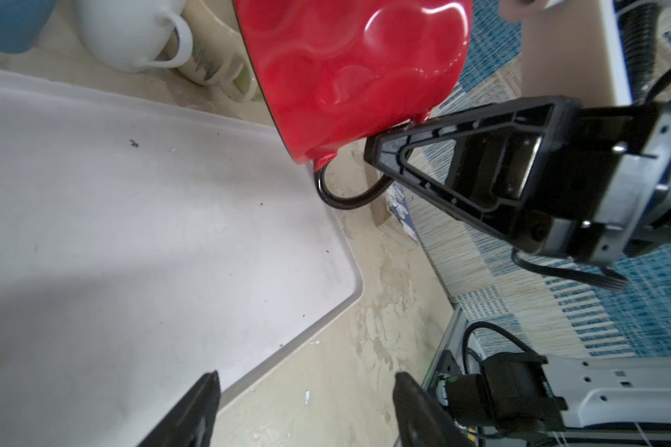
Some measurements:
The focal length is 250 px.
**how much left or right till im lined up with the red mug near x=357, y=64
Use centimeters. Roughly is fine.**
Maybe 2 cm to the right.

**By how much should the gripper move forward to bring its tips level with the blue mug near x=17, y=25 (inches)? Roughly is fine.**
Looks like 6 in.

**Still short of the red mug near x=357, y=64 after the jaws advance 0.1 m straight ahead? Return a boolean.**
False

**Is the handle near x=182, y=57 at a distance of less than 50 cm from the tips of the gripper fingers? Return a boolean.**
True

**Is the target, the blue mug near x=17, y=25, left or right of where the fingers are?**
I'm going with left.

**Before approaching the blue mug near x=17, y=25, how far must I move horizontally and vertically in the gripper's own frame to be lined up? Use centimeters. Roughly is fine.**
Move 20 cm to the left and 12 cm up.

